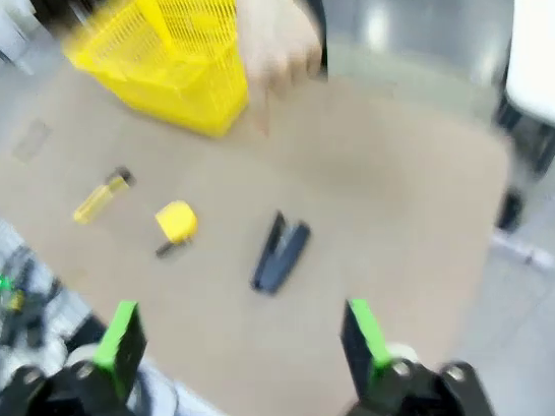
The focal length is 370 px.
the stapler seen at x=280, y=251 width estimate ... 5 centimeters
